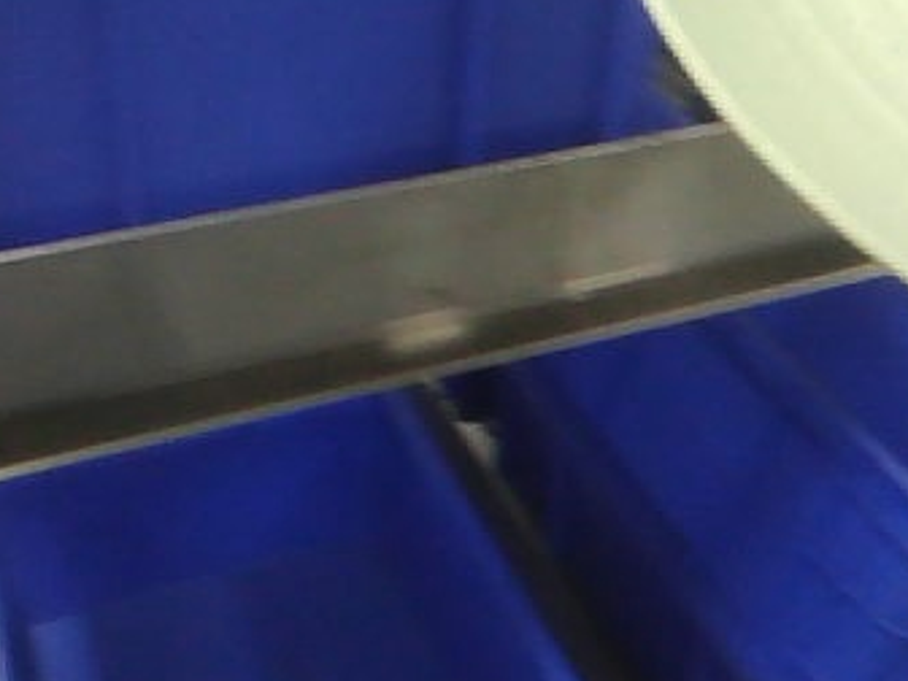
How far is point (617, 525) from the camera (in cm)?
90.1
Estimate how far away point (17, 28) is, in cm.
44.9
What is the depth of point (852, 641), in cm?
76.1
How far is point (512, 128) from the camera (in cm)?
56.0
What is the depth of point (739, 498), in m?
0.825
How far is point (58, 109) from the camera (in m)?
0.468
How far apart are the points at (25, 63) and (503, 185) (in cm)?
20.0
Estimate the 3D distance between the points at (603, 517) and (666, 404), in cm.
9.2
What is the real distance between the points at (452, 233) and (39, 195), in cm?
17.0
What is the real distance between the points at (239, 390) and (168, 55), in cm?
15.6
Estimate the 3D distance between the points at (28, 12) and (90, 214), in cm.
8.1
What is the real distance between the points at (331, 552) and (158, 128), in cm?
65.6
